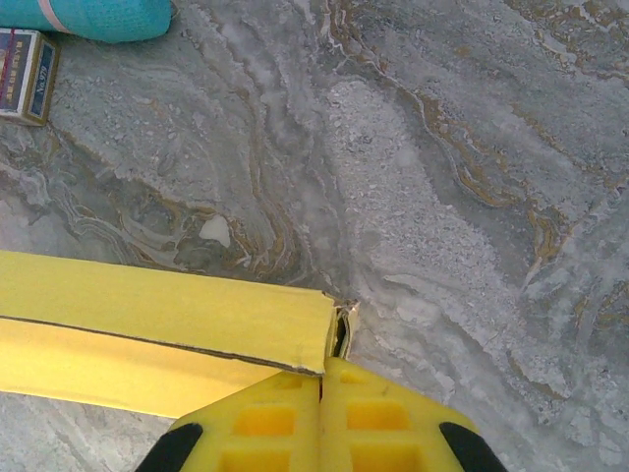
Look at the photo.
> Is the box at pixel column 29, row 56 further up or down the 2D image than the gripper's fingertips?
up
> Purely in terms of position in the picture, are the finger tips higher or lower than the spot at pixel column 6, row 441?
higher
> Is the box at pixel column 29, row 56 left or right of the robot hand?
left
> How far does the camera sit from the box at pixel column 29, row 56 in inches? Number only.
9.9
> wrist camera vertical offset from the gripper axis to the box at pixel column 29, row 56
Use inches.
2.8 up
